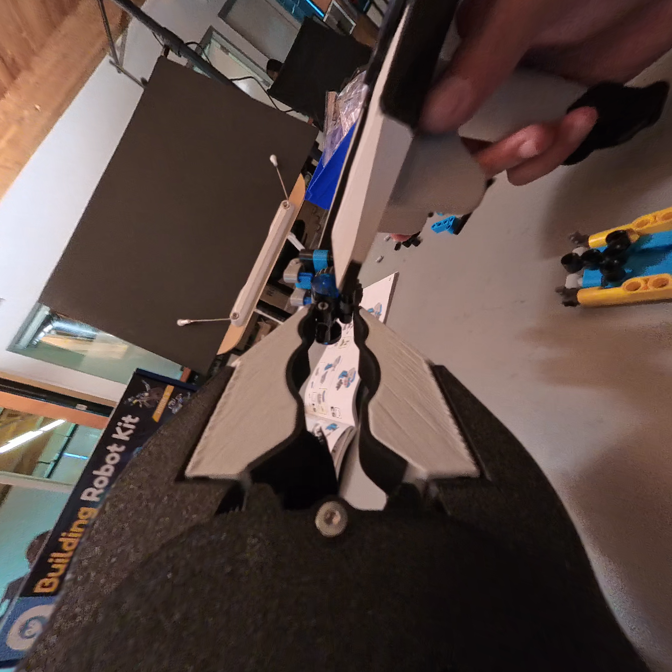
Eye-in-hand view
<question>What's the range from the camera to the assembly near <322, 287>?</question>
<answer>5 inches.</answer>
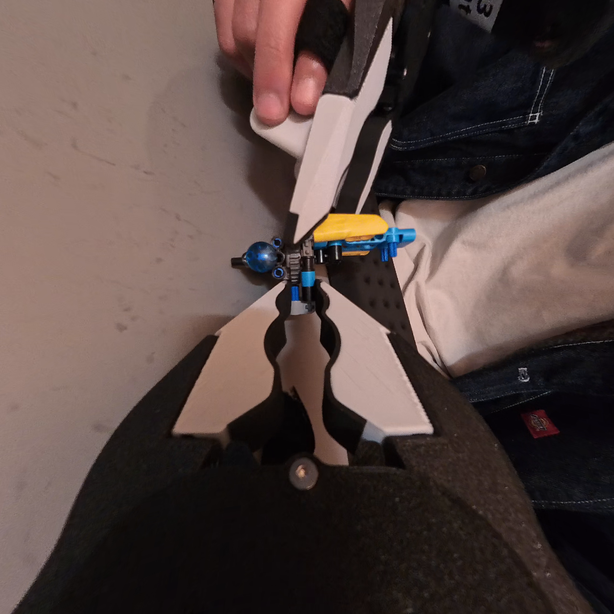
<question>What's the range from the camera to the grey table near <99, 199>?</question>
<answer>5 inches.</answer>
